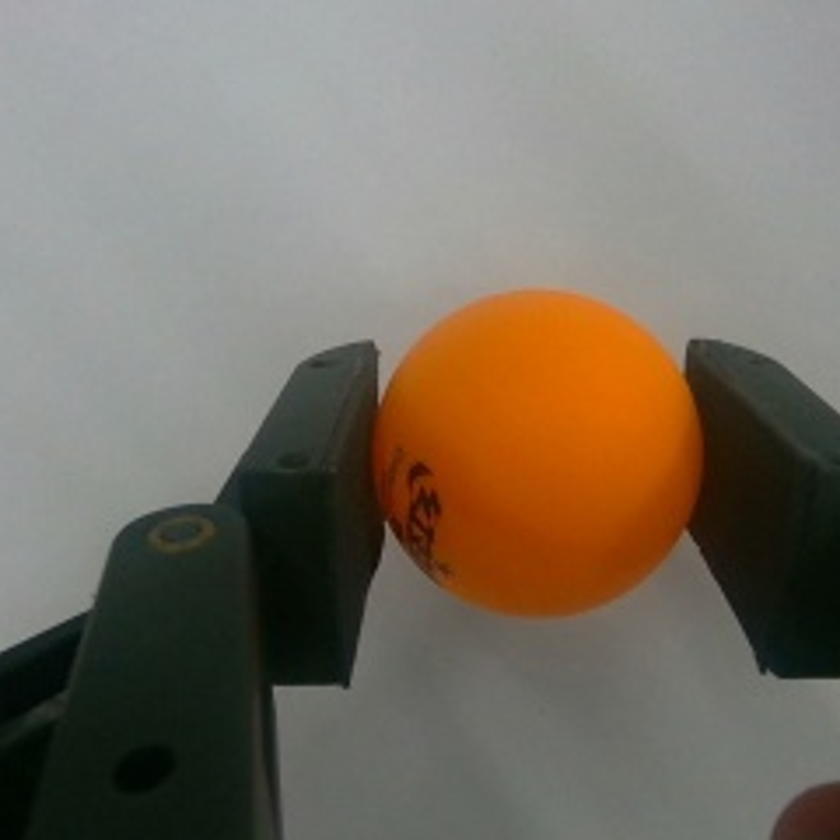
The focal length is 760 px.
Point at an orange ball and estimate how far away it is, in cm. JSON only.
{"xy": [537, 428], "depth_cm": 7.9}
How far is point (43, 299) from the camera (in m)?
0.14
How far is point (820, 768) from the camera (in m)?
0.13
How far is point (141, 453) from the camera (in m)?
0.14
